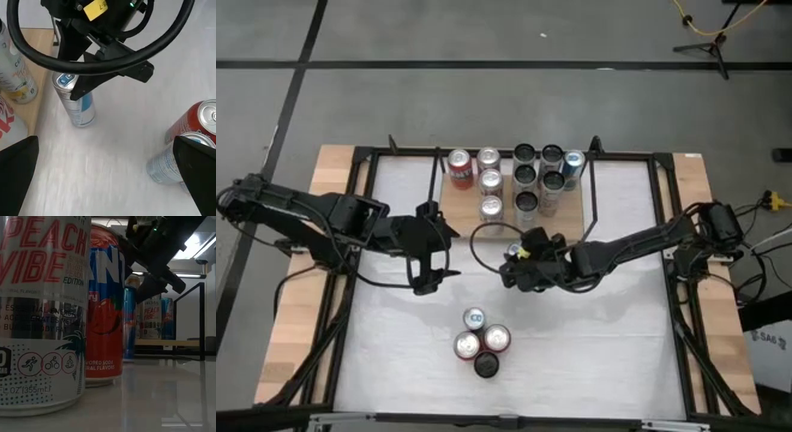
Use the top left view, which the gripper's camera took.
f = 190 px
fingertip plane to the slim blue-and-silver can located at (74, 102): 18cm.
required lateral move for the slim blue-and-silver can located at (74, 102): Left.
